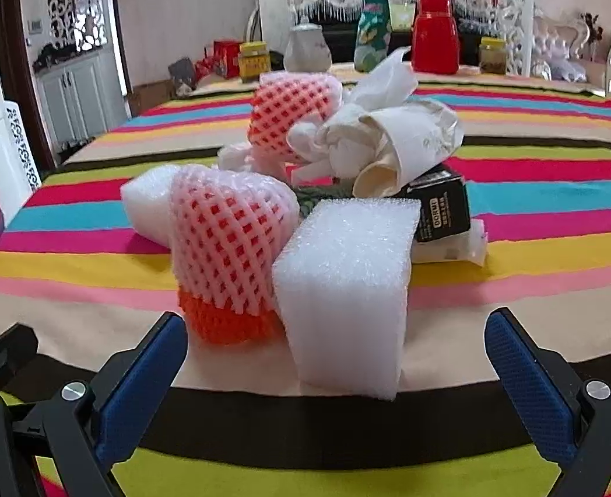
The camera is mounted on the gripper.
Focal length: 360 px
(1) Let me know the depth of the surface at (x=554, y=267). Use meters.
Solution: About 0.232 m.
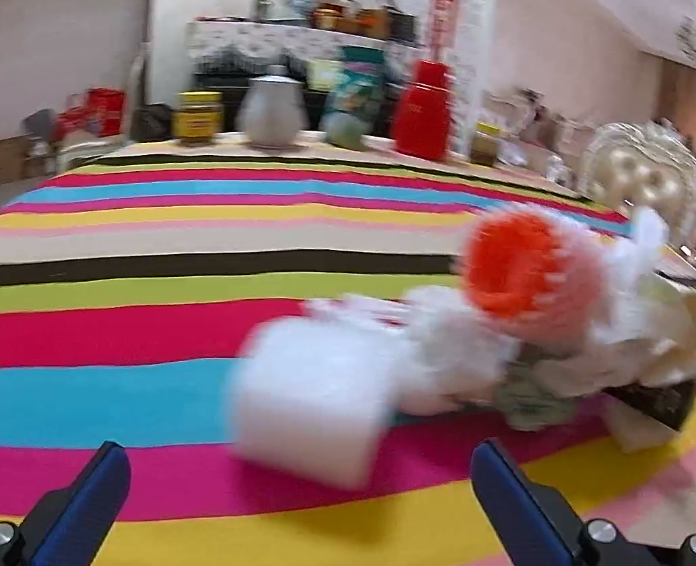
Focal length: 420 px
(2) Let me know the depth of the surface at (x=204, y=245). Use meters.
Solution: About 0.375 m.
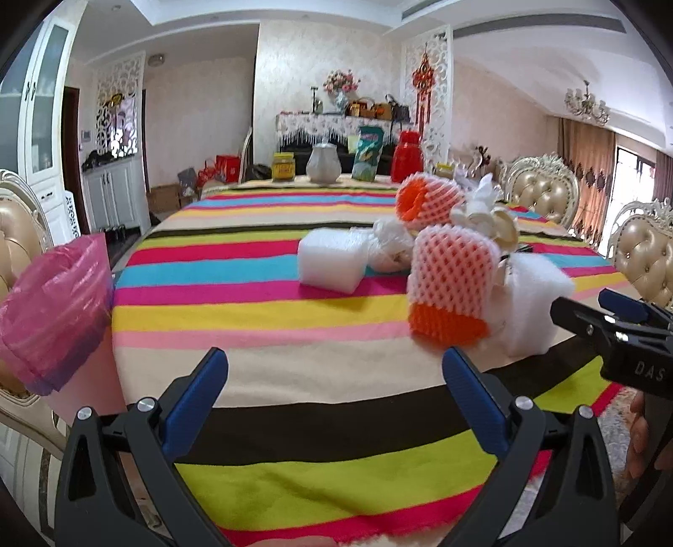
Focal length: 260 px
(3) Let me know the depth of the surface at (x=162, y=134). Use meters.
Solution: About 2.889 m.
